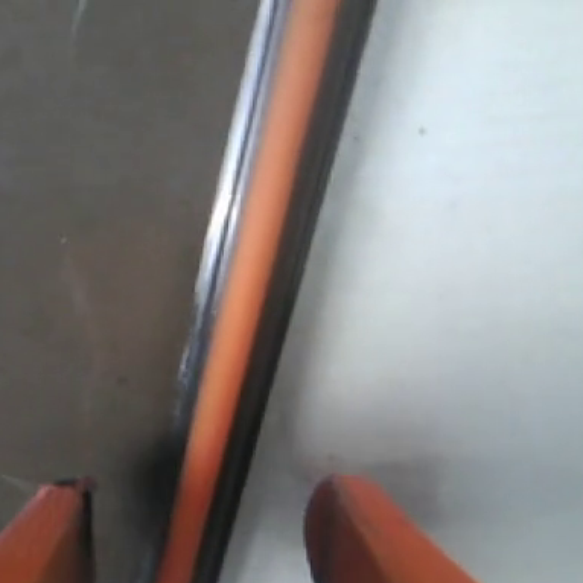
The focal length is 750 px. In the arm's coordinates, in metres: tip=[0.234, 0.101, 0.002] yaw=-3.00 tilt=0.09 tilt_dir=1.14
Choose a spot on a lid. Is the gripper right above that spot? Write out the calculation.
Lid: pixel (5, 229)
Spot straight below the gripper: (213, 498)
Error right in the image ≈ -0.035 m
Error up in the image ≈ 0.042 m
Image right, in the arm's axes = (cos(yaw), sin(yaw)) = (cos(-3.00), sin(-3.00)) = (-0.990, -0.141)
Image up, in the arm's axes = (-sin(yaw), cos(yaw)) = (0.141, -0.990)
Move = error right · image right + error up · image up = -0.035 · (-0.990, -0.141) + 0.042 · (0.141, -0.990) = (0.041, -0.037) m
Target = tip + move = (0.234, 0.101) + (0.041, -0.037) = (0.275, 0.064) m
Length of the move = √(0.041² + (-0.037)²) = 0.055 m
Lined up (within 0.02 m)? 0.055 ≥ 0.02, so no
